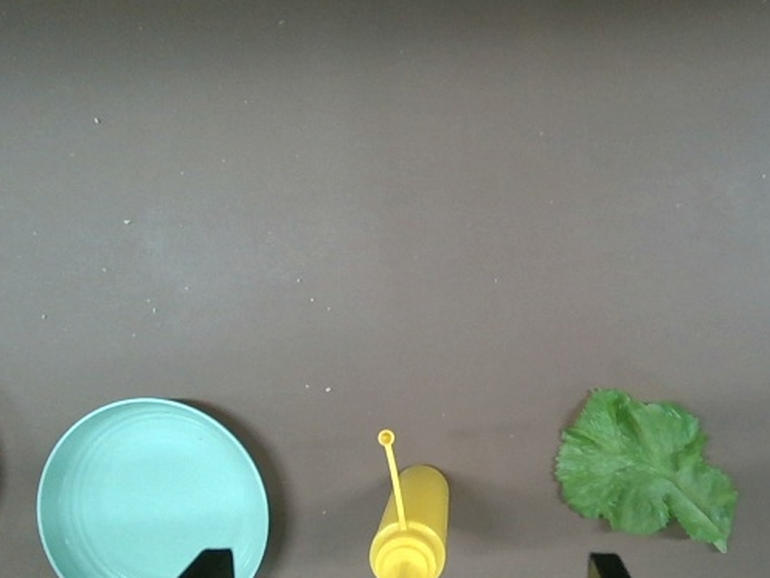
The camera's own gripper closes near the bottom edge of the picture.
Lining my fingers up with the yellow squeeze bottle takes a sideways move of 1.6 cm to the left.
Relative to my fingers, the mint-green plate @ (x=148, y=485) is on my left.
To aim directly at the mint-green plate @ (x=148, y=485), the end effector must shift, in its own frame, down.
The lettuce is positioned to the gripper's right.
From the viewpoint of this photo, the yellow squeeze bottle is 36.6 cm away.
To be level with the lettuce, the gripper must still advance 32.3 cm.
